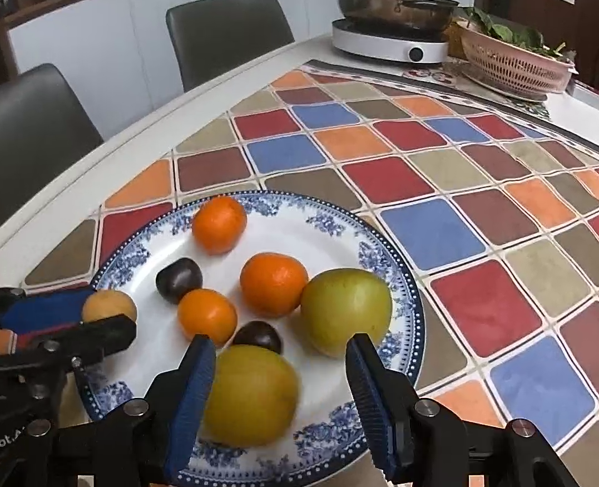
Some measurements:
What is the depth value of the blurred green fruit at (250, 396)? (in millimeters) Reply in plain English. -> Looks like 129 millimetres.
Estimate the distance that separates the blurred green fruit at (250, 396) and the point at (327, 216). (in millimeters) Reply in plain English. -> Close to 157 millimetres.
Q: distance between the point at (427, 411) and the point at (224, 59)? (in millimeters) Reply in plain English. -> The distance is about 830 millimetres.
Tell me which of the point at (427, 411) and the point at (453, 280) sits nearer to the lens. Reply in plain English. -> The point at (427, 411) is closest.
